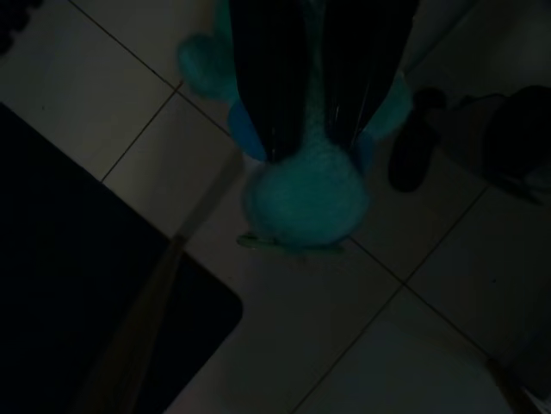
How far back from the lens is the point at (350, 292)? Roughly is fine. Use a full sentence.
The z-distance from the camera to the point at (350, 292) is 26 inches.
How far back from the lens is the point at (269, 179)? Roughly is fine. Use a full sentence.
The z-distance from the camera to the point at (269, 179) is 4 inches.
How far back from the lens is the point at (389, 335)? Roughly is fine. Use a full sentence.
The z-distance from the camera to the point at (389, 335) is 26 inches.
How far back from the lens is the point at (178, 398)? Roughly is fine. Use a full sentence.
The z-distance from the camera to the point at (178, 398) is 26 inches.
